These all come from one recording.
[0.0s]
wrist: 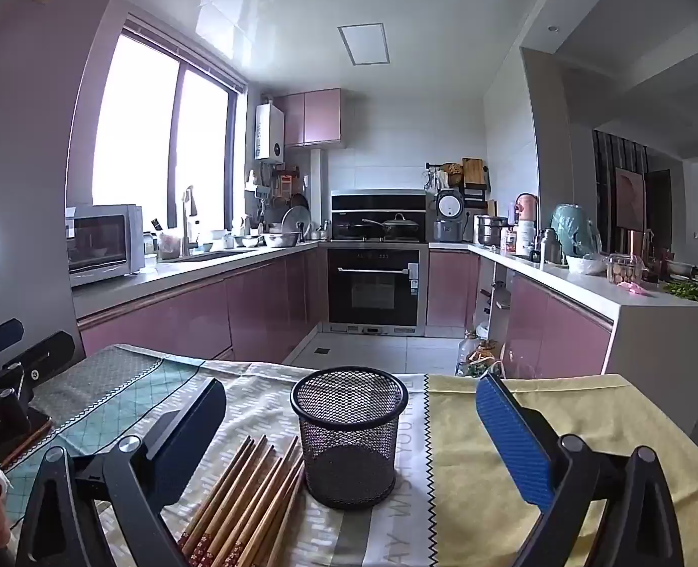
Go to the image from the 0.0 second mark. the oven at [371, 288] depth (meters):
2.5
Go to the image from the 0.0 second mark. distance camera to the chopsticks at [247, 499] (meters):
0.2
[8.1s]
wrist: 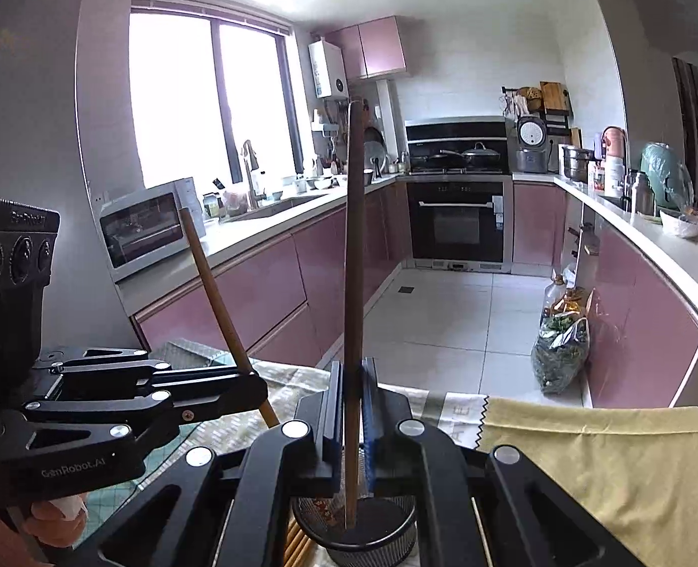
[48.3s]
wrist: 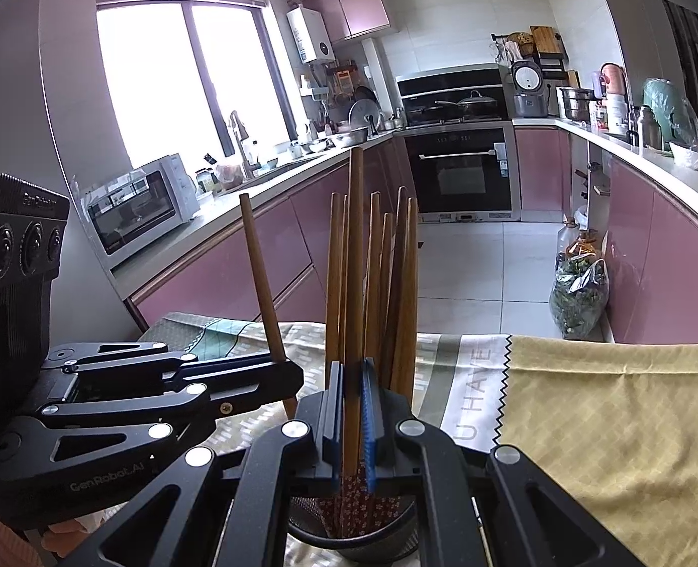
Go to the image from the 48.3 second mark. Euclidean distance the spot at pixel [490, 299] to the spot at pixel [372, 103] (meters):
1.7
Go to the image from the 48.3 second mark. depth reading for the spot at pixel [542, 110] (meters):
1.7
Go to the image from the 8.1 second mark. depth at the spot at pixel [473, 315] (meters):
1.8
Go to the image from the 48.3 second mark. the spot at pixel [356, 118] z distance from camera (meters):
2.0
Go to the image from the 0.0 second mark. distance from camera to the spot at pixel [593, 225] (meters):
1.3
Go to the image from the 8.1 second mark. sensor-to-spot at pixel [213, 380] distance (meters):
0.1
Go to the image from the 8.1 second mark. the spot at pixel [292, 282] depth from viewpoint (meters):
1.3
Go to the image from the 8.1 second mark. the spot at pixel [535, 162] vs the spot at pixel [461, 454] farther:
spot at pixel [535, 162]
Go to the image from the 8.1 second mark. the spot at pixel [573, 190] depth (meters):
1.3
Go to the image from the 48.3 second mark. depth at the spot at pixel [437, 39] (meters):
1.9
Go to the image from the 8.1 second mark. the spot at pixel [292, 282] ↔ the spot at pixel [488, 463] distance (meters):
1.2
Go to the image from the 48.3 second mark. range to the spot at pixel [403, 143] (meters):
2.1
